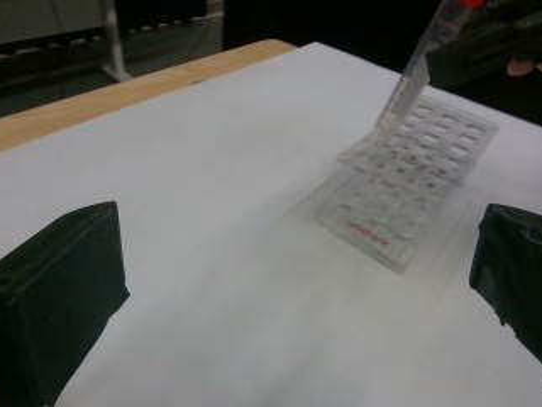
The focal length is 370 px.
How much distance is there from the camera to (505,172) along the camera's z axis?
41.6 centimetres

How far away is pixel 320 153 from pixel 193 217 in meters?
0.165

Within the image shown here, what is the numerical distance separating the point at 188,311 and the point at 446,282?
197 millimetres

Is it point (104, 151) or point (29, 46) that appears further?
point (29, 46)

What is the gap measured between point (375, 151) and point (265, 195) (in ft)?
0.360

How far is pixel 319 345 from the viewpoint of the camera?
0.237 m

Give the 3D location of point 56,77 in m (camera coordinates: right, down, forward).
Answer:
(-1.014, -0.598, 1.707)

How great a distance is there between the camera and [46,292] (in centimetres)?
6.3

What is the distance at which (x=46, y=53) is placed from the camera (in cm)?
187.8

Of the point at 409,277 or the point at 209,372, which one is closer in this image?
the point at 209,372

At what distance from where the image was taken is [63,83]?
5.443 ft

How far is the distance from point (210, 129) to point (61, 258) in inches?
14.04

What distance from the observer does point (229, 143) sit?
39.6cm

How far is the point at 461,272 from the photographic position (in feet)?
0.978

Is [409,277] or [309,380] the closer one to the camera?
[309,380]

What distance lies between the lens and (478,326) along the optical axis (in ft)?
0.856

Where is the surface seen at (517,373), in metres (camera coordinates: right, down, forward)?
(0.158, 0.109, 0.238)
